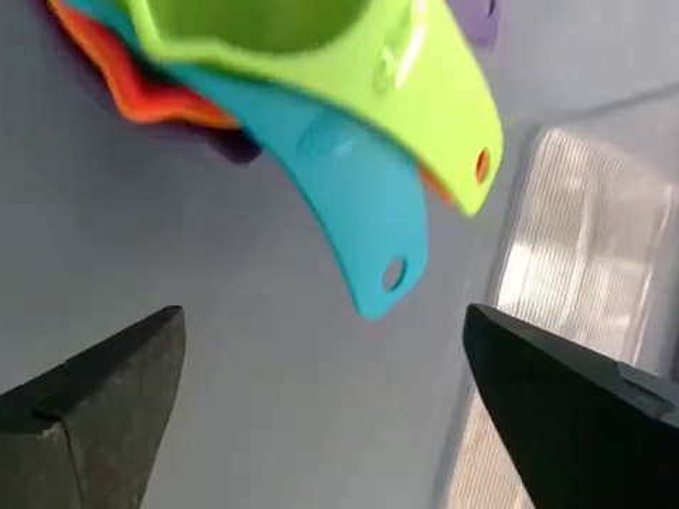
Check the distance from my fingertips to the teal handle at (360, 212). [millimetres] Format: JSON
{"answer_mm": 30}
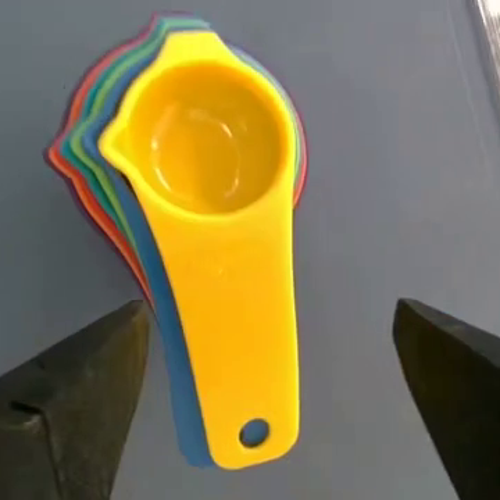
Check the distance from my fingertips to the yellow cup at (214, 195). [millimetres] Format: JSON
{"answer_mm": 50}
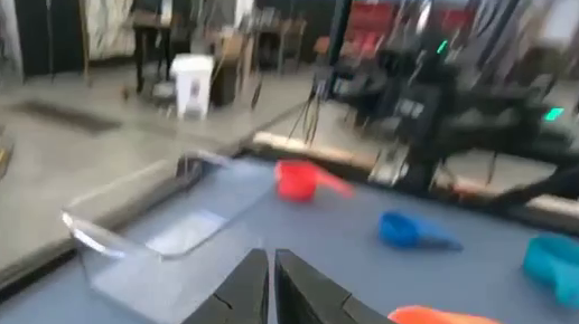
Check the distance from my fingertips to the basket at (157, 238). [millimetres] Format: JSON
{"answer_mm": 434}
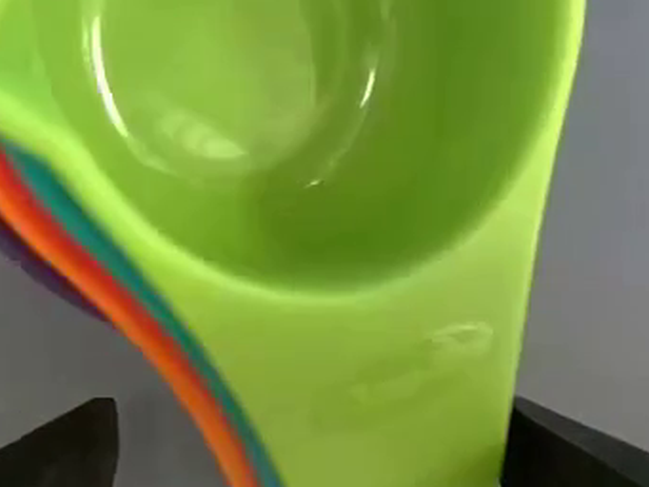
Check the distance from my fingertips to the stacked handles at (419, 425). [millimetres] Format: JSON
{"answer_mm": 30}
